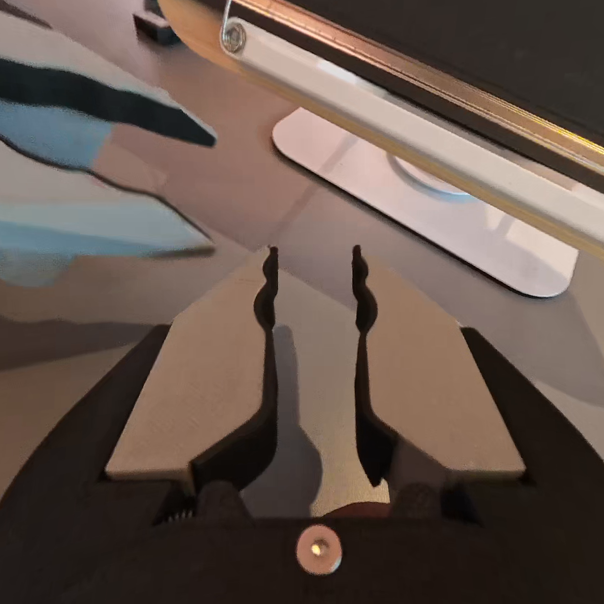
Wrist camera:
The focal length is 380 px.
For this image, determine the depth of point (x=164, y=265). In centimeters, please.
approximately 20.8 cm
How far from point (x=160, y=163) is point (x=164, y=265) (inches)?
approximately 3.3 in
